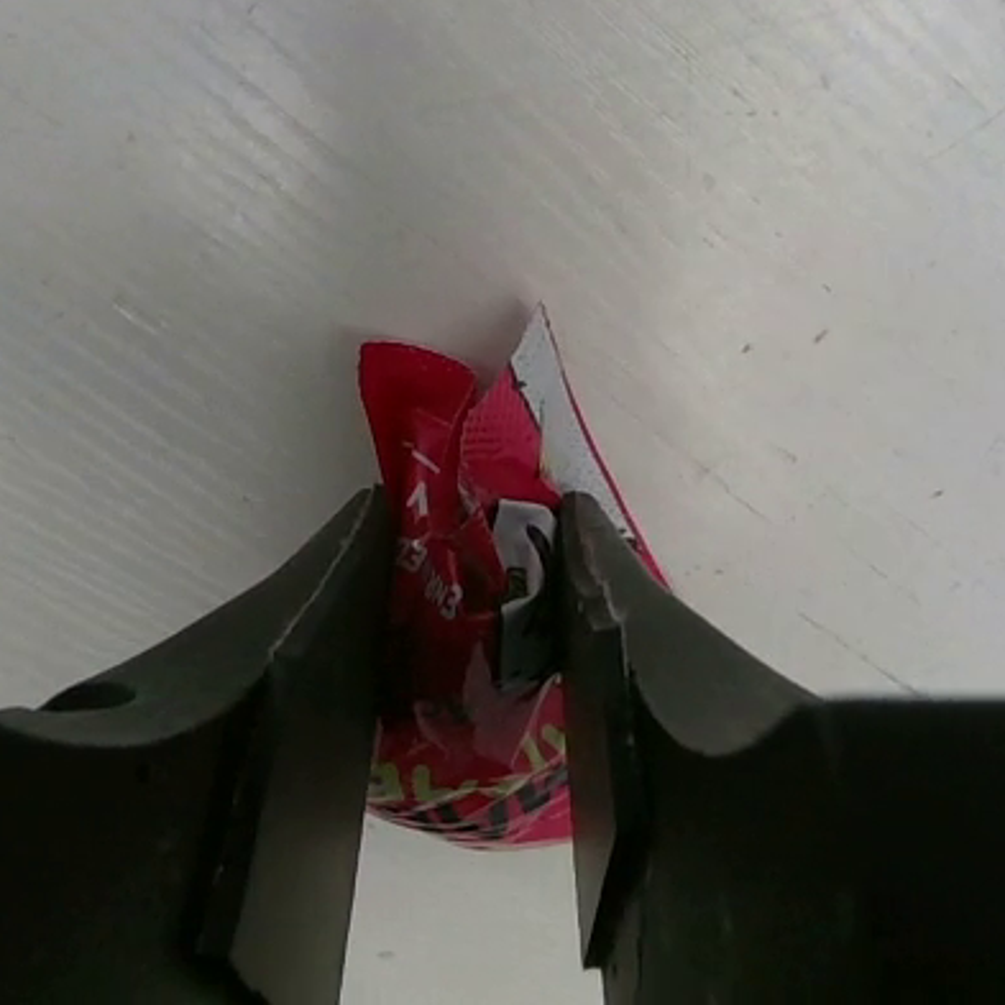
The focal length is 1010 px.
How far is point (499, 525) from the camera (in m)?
0.129
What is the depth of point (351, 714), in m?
0.101
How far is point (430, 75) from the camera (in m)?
0.126
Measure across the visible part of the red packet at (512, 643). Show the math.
Physical span ≈ 7.0 cm
Opposite edges: (506, 370), (517, 845)
Apparent span = sqrt((517 - 506)^2 + (845 - 370)^2) = 475 px
